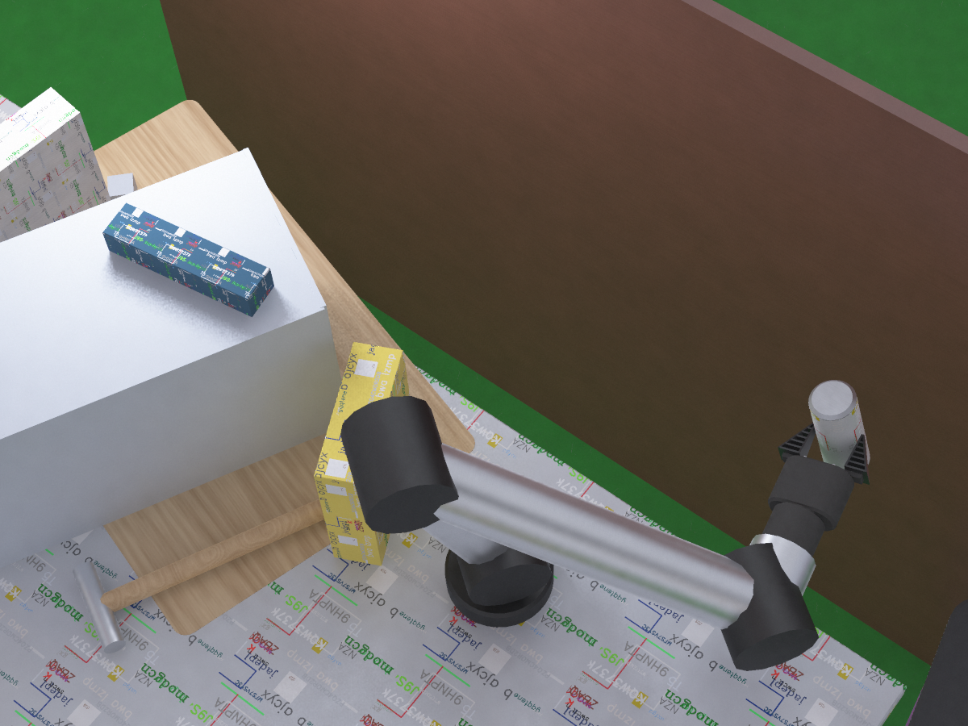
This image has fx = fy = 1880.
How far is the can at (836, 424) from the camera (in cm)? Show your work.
Real size ~ 5.2 cm
Edge pixels: (815, 429), (861, 419)
Size in pixels = sqrt((861 - 815)**2 + (429 - 419)**2) = 47 px
Depth = focal length * real size / size in pixels = 1880 * 5.2 / 47 = 208.0 cm
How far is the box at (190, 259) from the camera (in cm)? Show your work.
Real size ~ 20.0 cm
Edge pixels: (111, 222), (267, 295)
Size in pixels = sqrt((267 - 111)**2 + (295 - 222)**2) = 172 px
Depth = focal length * real size / size in pixels = 1880 * 20.0 / 172 = 218.6 cm
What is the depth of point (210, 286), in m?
2.078
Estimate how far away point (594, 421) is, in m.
3.029
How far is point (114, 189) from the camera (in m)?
2.471
